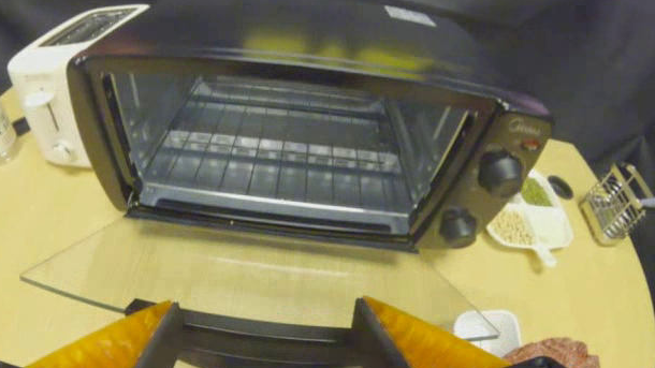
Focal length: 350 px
Operator: How far would I have to move to get from the small white dish at (491, 326) to the black toaster oven at (313, 104) in a straight line? Reply in plain English.
Robot: It's about 34 cm.
Operator: How far would I have to move to get from the white toaster at (56, 93) to the surface at (173, 170) in a straight line? Reply in plain English.
Robot: It's about 16 cm.
Operator: How far would I have to move to get from the surface at (526, 229) to the surface at (331, 200) in a straight line? Reply in plain English.
Robot: It's about 25 cm.
Operator: How far would I have to move to get from the surface at (201, 196) to the surface at (457, 321) in a straight line? Reply in plain English.
Robot: It's about 25 cm.
Operator: How far would I have to move to get from the surface at (155, 26) to the surface at (439, 165) in a straight line? Reply in plain English.
Robot: It's about 25 cm.
Operator: Compare the depth of the small white dish at (491, 326) and the black toaster oven at (313, 104). Which is farther? Reply in plain English.
Robot: The farther one is the black toaster oven.
Operator: Which one's further back, the surface at (526, 229) or the surface at (201, 196)? Reply in plain English.
Robot: The more distant is the surface at (526, 229).
